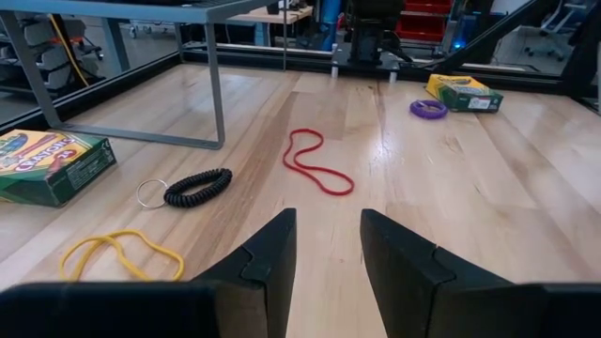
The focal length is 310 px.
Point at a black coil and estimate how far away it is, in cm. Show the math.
Position in the image: (218, 176)
Opposite edges: (165, 200), (231, 178)
Apparent size = sqrt((231 - 165)**2 + (200 - 178)**2) = 70 px
True size ~ 5.7 cm
Distance = focal length * true size / apparent size = 310 * 5.7 / 70 = 25.2 cm
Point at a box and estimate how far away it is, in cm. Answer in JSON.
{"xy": [53, 162], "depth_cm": 24.6}
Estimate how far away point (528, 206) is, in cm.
26.8
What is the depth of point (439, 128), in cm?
39.8
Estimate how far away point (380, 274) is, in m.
0.086
